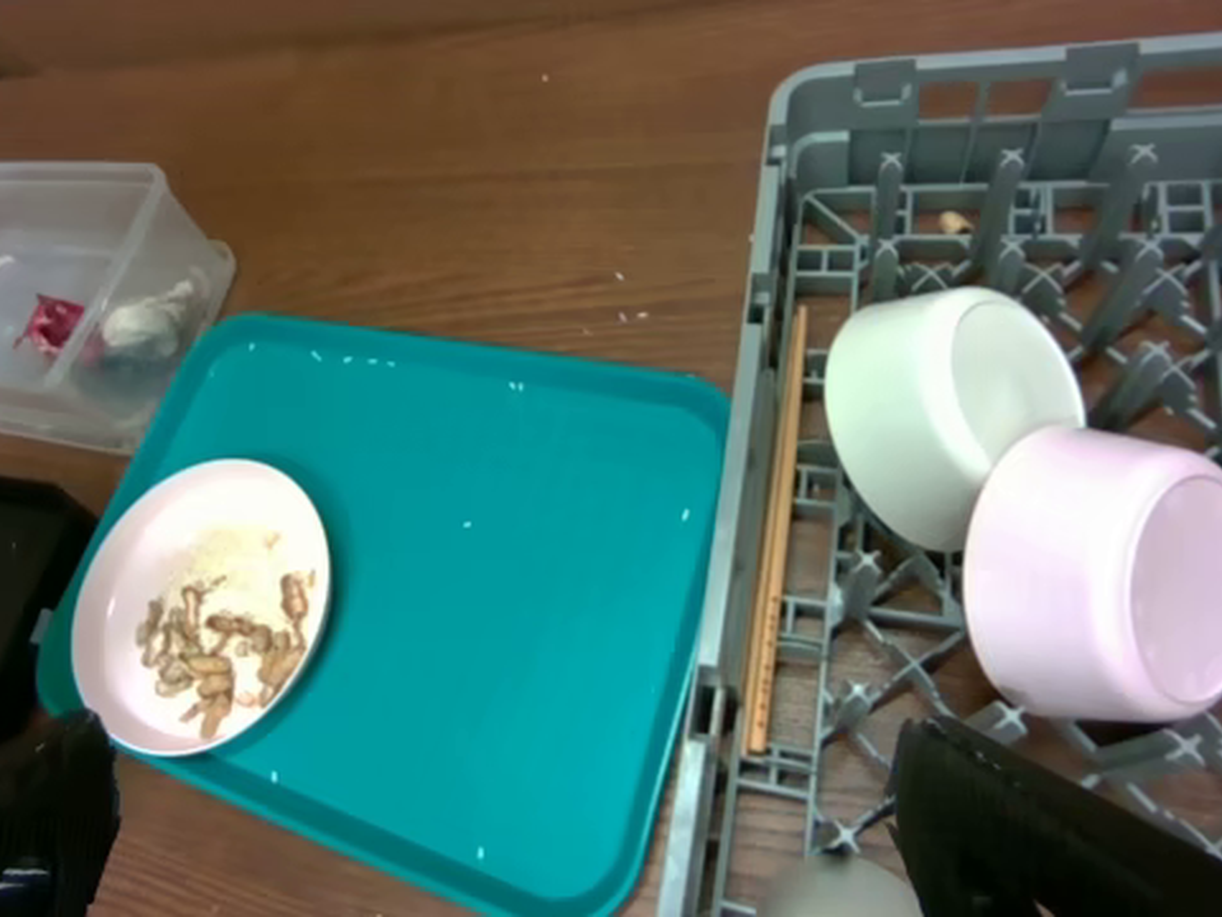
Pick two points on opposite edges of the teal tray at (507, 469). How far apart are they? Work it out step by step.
Physical span ≈ 31.1 cm
Edge pixels: (353, 854), (429, 340)
Span in pixels = √((429 - 353)² + (854 - 340)²) = 520 px
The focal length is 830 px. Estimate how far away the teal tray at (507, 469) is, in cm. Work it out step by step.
Depth = focal length · physical span / span in pixels = 830 · 31.1 / 520 = 49.6 cm
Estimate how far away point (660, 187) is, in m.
0.57
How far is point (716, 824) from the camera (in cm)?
38.4
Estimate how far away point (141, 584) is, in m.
0.55
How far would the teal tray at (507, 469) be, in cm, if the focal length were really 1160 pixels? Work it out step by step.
Depth = focal length · physical span / span in pixels = 1160 · 31.1 / 520 = 69.4 cm
